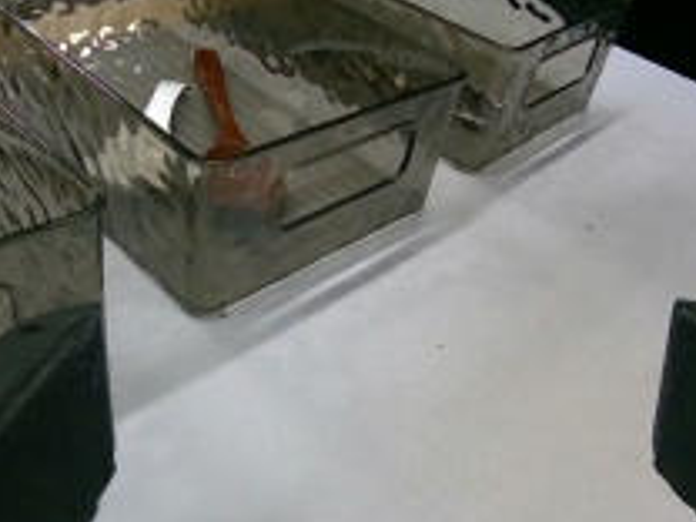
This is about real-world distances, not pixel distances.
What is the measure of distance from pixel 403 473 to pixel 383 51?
0.214m

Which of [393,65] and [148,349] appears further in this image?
[393,65]

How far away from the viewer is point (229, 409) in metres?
0.264

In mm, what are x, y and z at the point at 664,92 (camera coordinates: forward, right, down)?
(559, 238, -127)

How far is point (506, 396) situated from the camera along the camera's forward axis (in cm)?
29.3

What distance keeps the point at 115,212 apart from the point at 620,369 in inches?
9.02

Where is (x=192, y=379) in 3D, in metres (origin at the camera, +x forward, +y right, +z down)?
(0.272, -0.059, 0.045)

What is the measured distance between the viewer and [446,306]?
0.330 meters

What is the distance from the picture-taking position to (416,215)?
37.9 cm

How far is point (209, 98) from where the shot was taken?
42.5 cm

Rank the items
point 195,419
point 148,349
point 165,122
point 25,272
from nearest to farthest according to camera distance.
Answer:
point 25,272 < point 195,419 < point 148,349 < point 165,122

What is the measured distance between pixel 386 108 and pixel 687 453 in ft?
0.748

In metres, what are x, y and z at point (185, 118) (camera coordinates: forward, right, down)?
(0.413, -0.092, -0.080)

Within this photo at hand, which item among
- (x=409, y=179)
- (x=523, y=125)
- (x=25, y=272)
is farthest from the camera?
(x=523, y=125)

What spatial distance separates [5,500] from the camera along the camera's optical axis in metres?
0.067

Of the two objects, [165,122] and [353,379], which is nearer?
[353,379]

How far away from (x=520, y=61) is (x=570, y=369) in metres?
0.164

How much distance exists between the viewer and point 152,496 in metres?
0.232

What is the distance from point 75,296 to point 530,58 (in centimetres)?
26.6

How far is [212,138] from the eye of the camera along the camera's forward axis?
1.316 feet

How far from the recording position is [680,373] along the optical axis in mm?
93

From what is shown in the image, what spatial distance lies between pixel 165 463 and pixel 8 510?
0.183m

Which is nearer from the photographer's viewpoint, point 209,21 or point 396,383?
point 396,383
